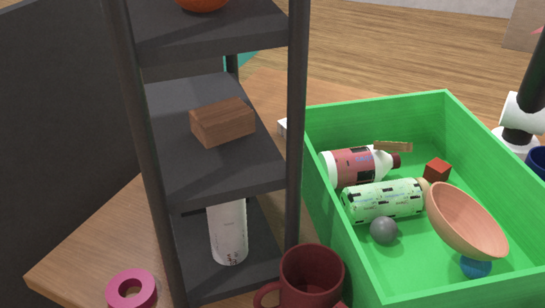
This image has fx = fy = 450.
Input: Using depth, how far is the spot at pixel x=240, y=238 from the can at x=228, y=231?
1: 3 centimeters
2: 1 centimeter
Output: 1: 3 centimeters
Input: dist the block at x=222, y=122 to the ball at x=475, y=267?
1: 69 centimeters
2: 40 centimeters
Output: 2: 40 centimeters
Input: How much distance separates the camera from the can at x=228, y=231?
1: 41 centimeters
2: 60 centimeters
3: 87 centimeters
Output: 2: 60 centimeters
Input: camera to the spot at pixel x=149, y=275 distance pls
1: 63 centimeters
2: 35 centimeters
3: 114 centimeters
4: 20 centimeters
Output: 1: 63 centimeters
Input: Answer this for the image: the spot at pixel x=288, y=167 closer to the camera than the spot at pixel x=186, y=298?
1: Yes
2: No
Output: 1: Yes
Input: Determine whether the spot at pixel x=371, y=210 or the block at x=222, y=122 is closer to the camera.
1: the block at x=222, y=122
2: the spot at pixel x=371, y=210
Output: 1: the block at x=222, y=122
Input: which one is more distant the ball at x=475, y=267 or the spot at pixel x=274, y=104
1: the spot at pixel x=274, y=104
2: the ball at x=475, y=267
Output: 1: the spot at pixel x=274, y=104
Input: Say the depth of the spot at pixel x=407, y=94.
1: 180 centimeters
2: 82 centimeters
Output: 2: 82 centimeters
